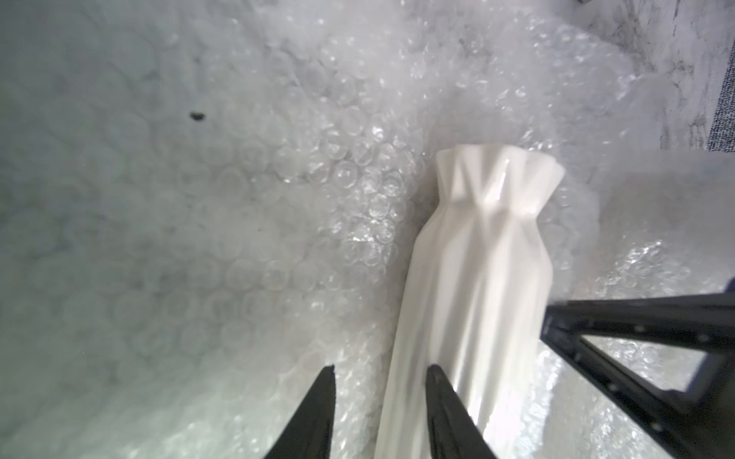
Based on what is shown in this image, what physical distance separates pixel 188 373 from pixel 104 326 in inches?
1.16

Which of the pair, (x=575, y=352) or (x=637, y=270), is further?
(x=637, y=270)

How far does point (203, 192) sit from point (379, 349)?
10.5 cm

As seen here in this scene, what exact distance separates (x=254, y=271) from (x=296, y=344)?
0.036m

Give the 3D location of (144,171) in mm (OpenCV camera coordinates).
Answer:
(-69, -17, 78)

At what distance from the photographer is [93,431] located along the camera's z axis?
8.1cm

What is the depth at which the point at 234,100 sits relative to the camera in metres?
0.086

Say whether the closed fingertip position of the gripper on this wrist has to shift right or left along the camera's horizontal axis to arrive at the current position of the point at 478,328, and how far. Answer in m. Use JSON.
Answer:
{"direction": "right", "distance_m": 0.038}

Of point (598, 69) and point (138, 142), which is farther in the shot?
point (598, 69)

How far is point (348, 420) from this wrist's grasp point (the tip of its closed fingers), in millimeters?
56

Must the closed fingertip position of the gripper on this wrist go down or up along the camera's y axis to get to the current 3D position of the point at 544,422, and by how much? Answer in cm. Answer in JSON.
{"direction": "down", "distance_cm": 6.7}

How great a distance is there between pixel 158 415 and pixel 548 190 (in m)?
0.175

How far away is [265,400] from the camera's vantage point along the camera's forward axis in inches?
4.26

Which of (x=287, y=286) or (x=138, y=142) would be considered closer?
(x=138, y=142)

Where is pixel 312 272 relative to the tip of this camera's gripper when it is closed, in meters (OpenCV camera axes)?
(-0.026, -0.034, 0.014)

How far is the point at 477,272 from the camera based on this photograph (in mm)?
95

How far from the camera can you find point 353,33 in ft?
0.336

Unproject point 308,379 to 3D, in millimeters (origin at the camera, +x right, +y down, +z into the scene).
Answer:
(-29, 63, 117)

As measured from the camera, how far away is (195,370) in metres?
0.093

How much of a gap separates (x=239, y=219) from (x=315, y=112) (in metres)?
0.048

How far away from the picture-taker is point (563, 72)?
0.178 meters

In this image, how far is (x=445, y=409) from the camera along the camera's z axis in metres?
0.072

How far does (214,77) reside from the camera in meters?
0.083

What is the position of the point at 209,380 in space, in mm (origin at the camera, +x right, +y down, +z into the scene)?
(-61, 52, 96)

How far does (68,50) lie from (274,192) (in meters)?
0.060

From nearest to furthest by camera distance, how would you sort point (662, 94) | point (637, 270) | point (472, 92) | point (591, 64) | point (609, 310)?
point (609, 310), point (472, 92), point (637, 270), point (591, 64), point (662, 94)

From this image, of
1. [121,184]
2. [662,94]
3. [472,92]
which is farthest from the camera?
[662,94]
